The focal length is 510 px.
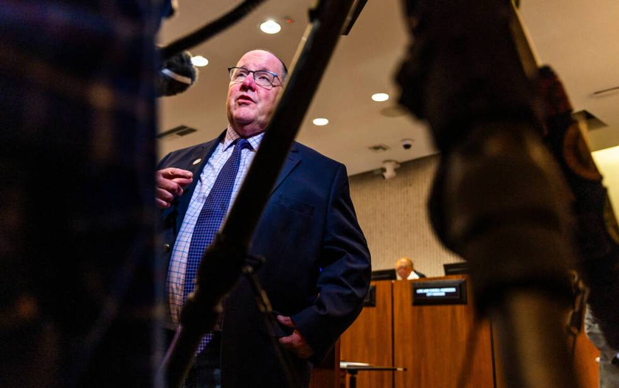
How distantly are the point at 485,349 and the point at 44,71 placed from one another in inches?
160

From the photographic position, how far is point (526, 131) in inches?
8.3

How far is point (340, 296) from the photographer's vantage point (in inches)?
52.6

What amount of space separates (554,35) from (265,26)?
8.04ft

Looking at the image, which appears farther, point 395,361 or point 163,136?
point 163,136

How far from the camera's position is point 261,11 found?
4.12 m

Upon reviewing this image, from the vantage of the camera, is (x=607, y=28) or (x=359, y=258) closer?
(x=359, y=258)

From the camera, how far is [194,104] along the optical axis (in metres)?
5.87

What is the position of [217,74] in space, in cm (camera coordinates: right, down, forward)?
(-93, -122, 520)

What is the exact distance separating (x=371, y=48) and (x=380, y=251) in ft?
13.7

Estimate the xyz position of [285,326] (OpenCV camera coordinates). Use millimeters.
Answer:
(-59, 332, 1285)

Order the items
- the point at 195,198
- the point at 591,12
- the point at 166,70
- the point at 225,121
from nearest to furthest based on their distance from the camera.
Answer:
the point at 166,70 < the point at 195,198 < the point at 591,12 < the point at 225,121

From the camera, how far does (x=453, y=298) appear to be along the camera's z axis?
4.36 meters

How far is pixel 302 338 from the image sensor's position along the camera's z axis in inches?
49.6

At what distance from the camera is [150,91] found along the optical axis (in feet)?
0.89

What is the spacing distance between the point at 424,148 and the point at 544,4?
3272 mm

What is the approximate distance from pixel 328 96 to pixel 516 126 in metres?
5.46

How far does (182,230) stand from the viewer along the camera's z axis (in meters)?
1.35

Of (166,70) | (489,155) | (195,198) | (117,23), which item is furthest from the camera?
(195,198)

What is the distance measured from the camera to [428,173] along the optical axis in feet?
24.6

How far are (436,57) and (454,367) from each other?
4.45 metres

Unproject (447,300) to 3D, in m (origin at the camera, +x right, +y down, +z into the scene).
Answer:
(1.19, 0.91, 4.39)

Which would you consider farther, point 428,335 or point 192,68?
point 428,335
